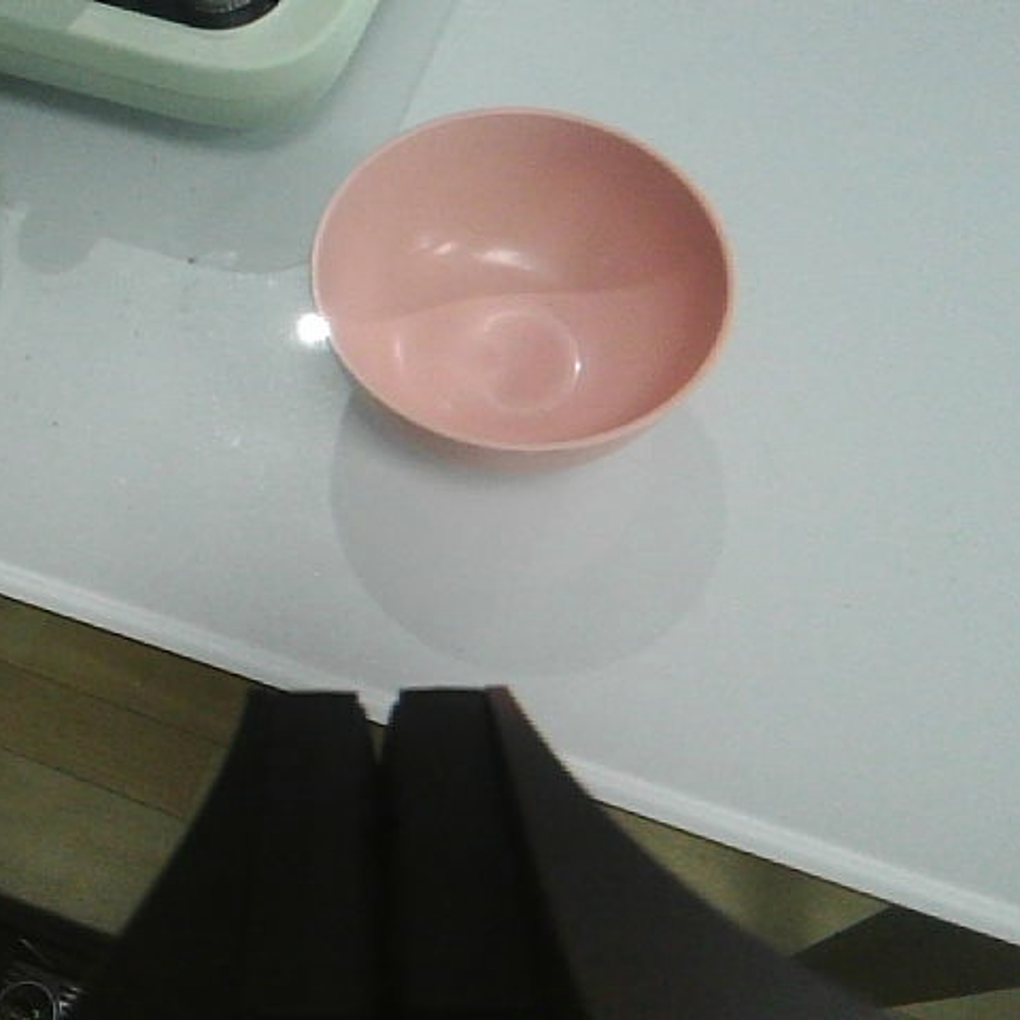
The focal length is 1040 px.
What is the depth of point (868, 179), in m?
0.43
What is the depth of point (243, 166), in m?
0.43
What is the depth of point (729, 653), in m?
0.34
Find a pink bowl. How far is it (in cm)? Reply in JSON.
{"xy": [523, 270], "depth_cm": 39.5}
